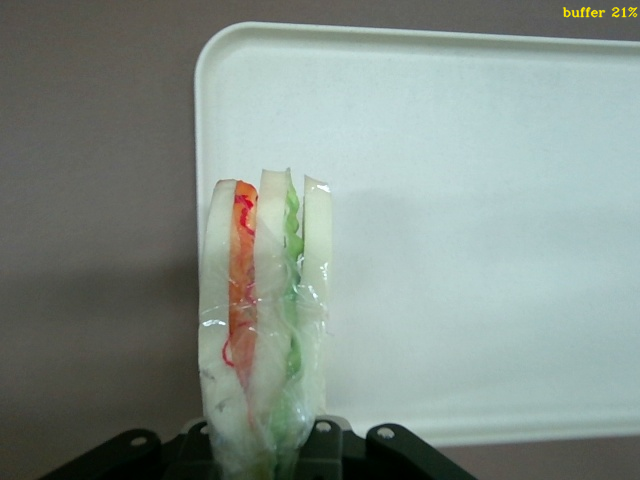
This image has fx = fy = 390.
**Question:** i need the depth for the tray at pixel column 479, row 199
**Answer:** 262 mm

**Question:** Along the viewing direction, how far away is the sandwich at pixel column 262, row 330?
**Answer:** 115 mm

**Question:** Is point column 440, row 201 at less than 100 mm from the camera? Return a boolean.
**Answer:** false

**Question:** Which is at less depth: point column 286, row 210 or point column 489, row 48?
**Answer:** point column 286, row 210

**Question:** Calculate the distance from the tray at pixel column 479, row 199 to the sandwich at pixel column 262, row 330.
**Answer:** 200 mm

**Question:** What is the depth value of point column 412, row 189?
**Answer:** 256 mm

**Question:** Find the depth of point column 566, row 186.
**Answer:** 268 mm

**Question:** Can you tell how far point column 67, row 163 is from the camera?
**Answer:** 237 mm

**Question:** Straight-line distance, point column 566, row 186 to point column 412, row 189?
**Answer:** 111 mm

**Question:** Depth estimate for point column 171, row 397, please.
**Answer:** 254 mm

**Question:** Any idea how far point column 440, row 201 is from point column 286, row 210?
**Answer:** 155 mm

